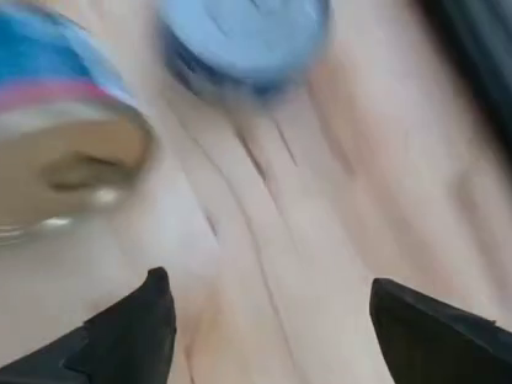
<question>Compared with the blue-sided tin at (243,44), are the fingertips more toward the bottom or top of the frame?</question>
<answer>bottom</answer>
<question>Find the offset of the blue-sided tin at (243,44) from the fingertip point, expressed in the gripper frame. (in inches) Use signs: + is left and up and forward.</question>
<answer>[0.4, 2.6, 3.5]</answer>
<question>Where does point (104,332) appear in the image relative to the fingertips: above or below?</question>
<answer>below</answer>
